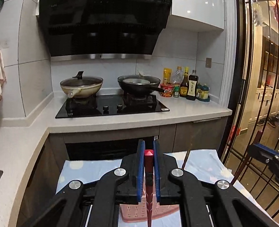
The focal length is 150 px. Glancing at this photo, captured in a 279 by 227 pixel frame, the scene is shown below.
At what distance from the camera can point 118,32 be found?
39.33 inches

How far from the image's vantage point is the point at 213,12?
875 millimetres

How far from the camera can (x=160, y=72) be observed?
1383 millimetres

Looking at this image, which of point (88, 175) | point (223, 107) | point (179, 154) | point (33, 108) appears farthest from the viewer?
point (223, 107)

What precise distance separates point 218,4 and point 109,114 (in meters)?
1.237

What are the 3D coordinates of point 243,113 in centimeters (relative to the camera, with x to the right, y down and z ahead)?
(85.1, 1.3, 99.8)

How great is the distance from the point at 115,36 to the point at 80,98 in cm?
54.2

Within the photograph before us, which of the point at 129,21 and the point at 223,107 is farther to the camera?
the point at 223,107

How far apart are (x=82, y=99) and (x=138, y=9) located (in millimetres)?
727

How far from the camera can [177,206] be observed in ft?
1.221

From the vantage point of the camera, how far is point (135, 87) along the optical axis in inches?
39.19

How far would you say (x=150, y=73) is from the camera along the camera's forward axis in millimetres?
1360

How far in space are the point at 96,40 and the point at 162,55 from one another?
628 mm

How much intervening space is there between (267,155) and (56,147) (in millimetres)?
943

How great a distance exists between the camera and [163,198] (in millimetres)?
64

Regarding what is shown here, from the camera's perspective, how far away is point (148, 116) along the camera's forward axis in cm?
90.5

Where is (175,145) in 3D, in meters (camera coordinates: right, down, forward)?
(0.254, 0.231, 1.013)

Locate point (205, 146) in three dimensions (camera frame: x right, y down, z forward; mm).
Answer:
(540, 282, 1118)

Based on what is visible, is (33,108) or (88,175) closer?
(88,175)

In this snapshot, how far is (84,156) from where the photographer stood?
0.858 metres

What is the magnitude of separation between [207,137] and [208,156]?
501 millimetres

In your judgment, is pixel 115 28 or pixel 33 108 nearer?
pixel 33 108

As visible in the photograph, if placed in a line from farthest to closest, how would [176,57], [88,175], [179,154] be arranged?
[176,57] → [179,154] → [88,175]
